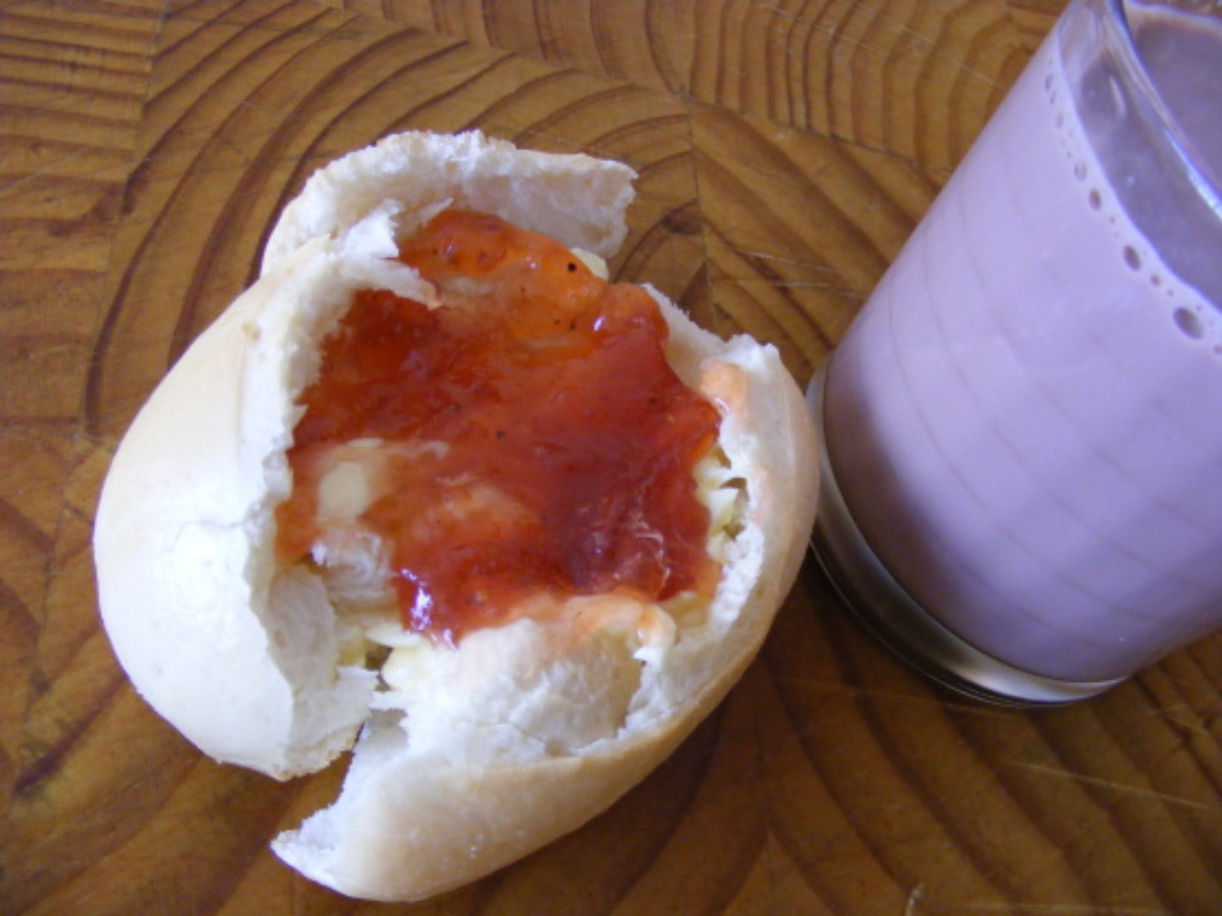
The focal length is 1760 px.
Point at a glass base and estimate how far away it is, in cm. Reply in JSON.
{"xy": [908, 613], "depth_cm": 28.4}
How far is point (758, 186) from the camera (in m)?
0.322
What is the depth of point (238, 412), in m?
0.235
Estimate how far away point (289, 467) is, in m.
0.234
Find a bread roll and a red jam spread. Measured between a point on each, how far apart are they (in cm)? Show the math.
Bread roll: pixel (419, 694), depth ≈ 23.7 cm
Red jam spread: pixel (507, 434), depth ≈ 24.7 cm
Offset across the image ≈ 3.7 cm
Depth offset = 24.7 - 23.7 = 1.0 cm
Total distance = √(offset across the image² + depth offset²) = √(3.7² + 1.0²) = 3.8 cm
